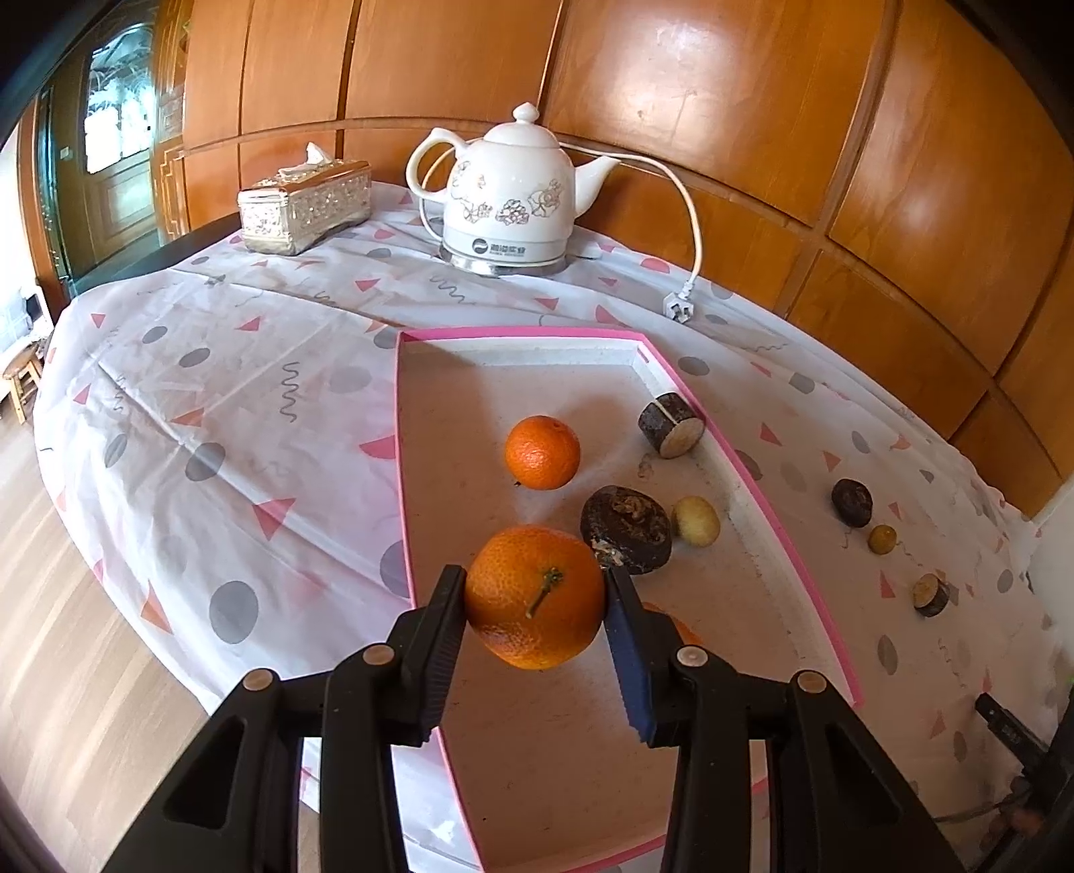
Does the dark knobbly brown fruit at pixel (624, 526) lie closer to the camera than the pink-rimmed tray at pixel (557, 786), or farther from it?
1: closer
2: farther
2

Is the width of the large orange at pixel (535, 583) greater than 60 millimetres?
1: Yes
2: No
2

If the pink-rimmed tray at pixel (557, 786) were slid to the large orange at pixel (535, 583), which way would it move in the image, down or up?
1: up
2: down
1

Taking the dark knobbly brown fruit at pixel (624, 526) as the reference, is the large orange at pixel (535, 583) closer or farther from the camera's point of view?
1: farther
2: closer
2

